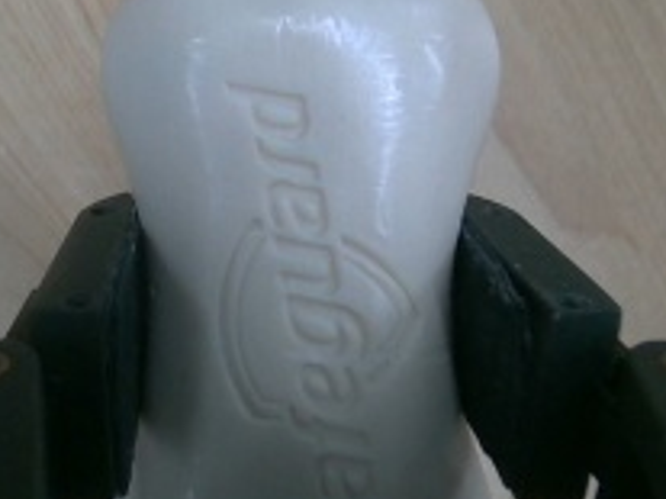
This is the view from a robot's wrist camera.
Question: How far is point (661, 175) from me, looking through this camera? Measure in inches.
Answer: 6.5

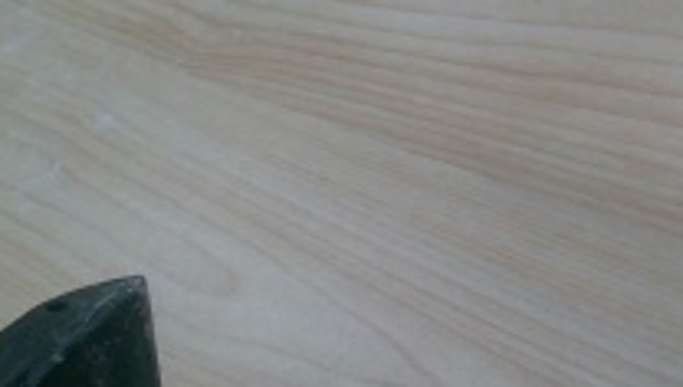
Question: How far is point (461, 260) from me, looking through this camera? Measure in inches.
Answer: 5.6

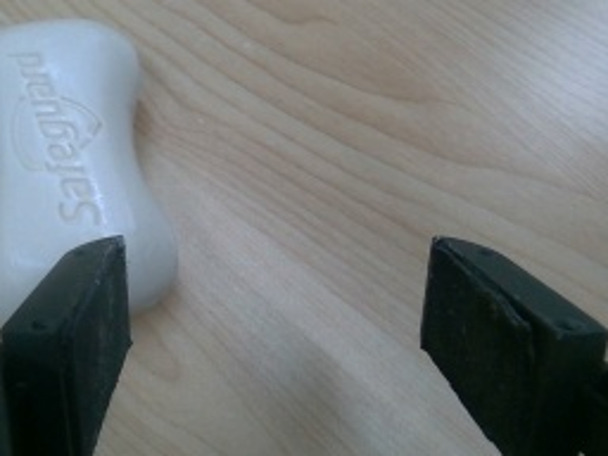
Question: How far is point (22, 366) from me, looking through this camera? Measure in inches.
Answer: 2.4

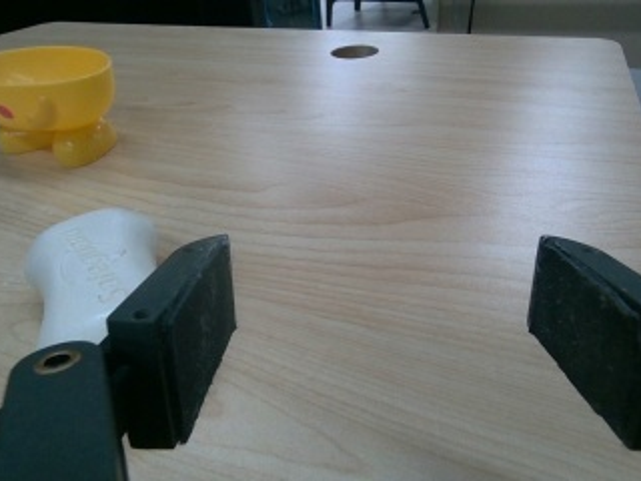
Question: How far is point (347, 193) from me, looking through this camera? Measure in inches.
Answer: 9.3

